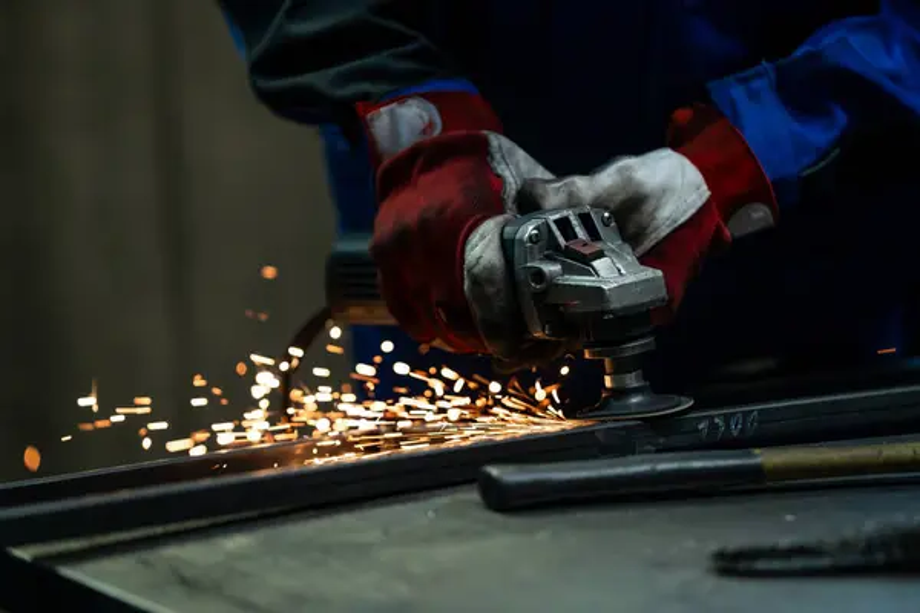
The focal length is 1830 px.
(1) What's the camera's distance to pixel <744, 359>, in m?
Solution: 1.939 m.
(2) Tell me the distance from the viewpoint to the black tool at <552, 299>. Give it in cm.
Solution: 155.2 cm.
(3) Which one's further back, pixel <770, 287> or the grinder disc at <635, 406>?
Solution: Pixel <770, 287>.
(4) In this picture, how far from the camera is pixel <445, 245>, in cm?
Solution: 164.4 cm.
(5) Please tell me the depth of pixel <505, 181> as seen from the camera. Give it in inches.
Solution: 66.6 in.
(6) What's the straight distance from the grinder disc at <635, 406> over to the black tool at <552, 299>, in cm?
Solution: 12.1 cm.
